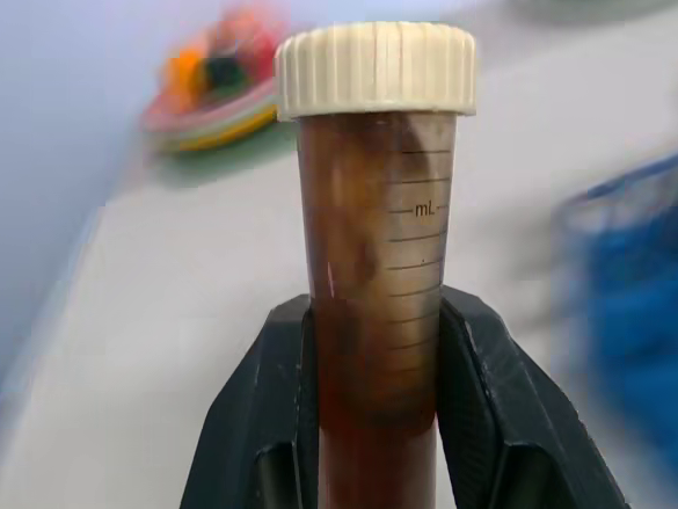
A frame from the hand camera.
Operator: Camera distance of the test tube @ (377, 285)? Roughly is fine. Spell it out.
Robot: seven centimetres
Operator: Based on this photo, what's the distance between the surface at (219, 443) and the test tube @ (377, 285)? Roughly is fine. Spell it out.
Robot: three centimetres
Operator: Going by depth from the camera, is the surface at (219, 443) the nearer one relative to the surface at (402, 440)? Write 1 for yes and 0 for no.
Robot: 1
